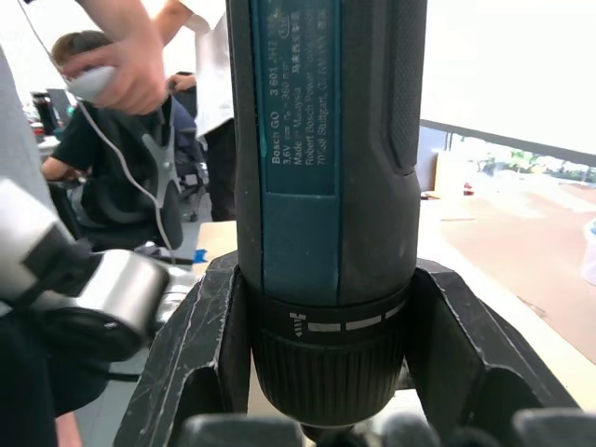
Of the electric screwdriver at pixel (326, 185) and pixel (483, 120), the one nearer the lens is the electric screwdriver at pixel (326, 185).
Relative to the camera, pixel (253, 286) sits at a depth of 7 cm.
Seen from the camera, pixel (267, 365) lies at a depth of 8 cm.
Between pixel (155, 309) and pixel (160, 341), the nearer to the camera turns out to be pixel (160, 341).
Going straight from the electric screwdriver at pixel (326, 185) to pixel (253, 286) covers 3 cm.
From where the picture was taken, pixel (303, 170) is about 6 cm away.
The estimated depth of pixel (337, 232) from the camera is 6 cm.
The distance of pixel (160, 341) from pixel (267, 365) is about 3 cm.
